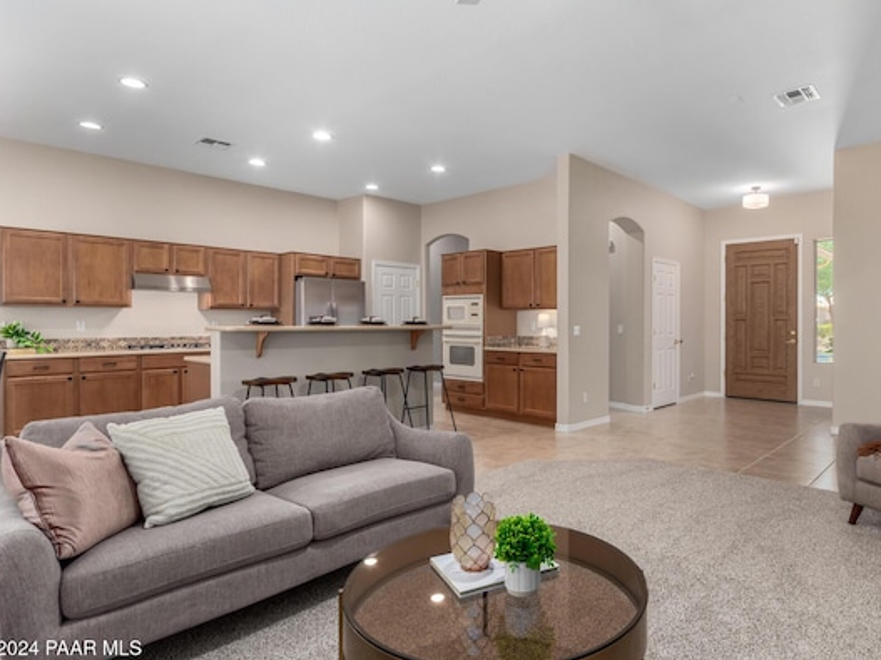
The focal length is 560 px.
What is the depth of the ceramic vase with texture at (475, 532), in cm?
180.7
